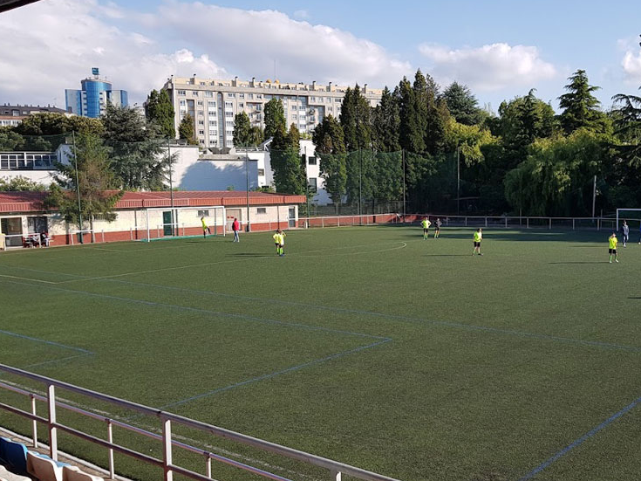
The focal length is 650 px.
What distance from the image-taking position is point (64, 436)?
975 centimetres

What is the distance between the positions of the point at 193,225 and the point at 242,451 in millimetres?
44050

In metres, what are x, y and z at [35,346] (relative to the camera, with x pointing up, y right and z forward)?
(-2.39, -6.43, 15.44)

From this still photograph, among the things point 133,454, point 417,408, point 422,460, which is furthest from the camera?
point 417,408

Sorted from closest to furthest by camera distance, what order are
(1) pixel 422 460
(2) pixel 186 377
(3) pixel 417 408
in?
1. (1) pixel 422 460
2. (3) pixel 417 408
3. (2) pixel 186 377

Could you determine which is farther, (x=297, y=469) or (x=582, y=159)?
(x=582, y=159)

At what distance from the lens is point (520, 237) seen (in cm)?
4450

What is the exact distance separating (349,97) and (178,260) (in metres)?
47.0

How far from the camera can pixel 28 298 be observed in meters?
22.4

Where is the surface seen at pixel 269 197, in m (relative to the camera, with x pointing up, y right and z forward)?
(3.69, -4.32, 57.15)

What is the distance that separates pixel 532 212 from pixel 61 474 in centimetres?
5806

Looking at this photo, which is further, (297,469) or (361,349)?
(361,349)

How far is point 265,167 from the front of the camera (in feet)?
262

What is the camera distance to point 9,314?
19374 mm

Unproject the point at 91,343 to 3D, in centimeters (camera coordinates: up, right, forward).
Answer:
(-237, -524, 1555)

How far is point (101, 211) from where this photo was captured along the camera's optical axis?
45821 millimetres

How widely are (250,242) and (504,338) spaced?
102 ft

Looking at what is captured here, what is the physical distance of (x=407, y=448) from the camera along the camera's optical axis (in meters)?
8.71

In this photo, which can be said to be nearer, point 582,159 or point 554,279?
point 554,279

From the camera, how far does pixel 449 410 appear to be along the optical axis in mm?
10102

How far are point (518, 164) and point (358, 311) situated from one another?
5426cm

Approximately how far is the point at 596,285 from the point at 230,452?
17.0 meters

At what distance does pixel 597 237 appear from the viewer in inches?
1740
